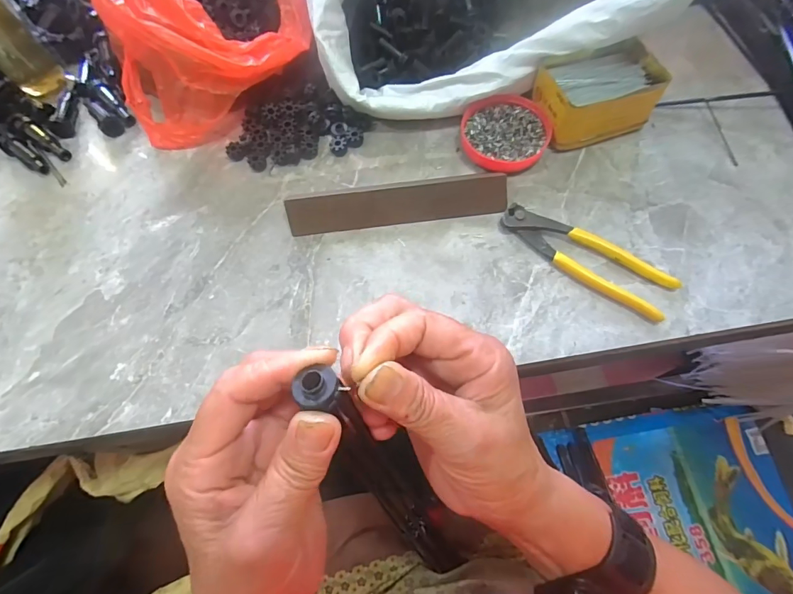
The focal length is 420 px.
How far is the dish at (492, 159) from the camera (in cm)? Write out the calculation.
Edge pixels: (459, 133), (552, 133)
Real size across the view ≈ 9.9 cm
Size in pixels = 552 - 459 = 93 px
Depth = focal length * real size / size in pixels = 420 * 9.9 / 93 = 44.7 cm
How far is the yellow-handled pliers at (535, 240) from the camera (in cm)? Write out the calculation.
Edge pixels: (500, 224), (661, 311)
Real size across the view ≈ 17.1 cm
Size in pixels = sqrt((661 - 500)^2 + (311 - 224)^2) = 183 px
Depth = focal length * real size / size in pixels = 420 * 17.1 / 183 = 39.2 cm
